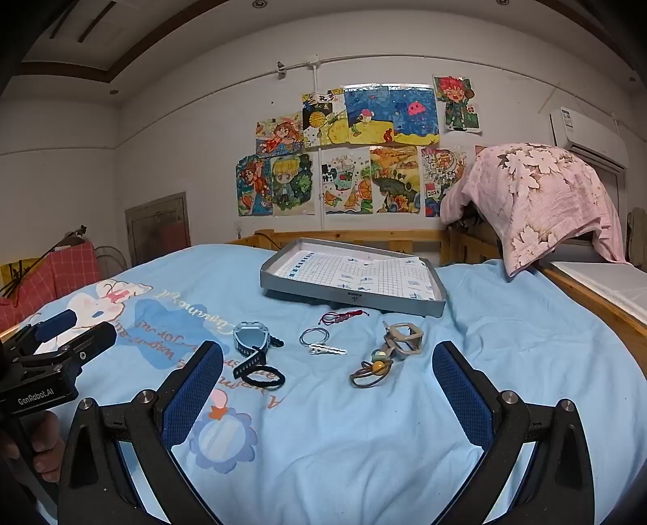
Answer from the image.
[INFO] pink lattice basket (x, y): not in frame
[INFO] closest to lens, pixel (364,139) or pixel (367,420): pixel (367,420)
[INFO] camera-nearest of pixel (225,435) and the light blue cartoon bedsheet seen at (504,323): pixel (225,435)
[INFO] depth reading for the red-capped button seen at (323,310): not in frame
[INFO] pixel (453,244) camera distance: 1.118 metres
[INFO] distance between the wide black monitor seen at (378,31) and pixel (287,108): not in the image
